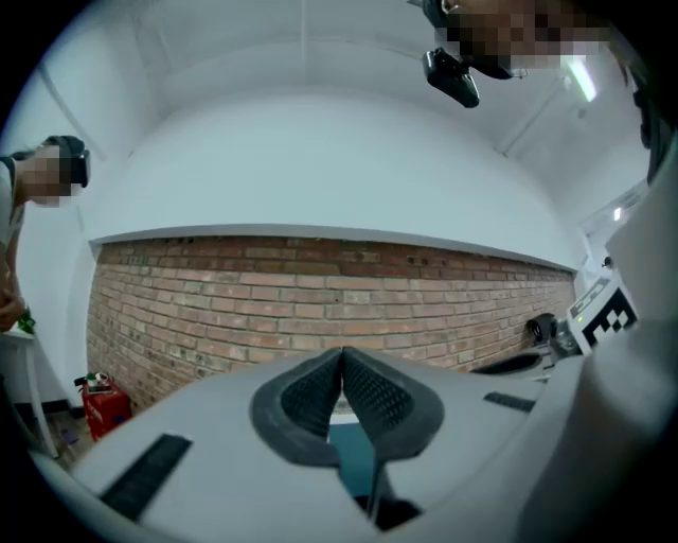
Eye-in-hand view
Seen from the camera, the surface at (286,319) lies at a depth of 56.4 centimetres.
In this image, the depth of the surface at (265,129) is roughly 67.3 centimetres.
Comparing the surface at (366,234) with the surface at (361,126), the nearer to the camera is the surface at (366,234).
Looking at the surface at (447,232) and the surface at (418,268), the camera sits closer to the surface at (447,232).
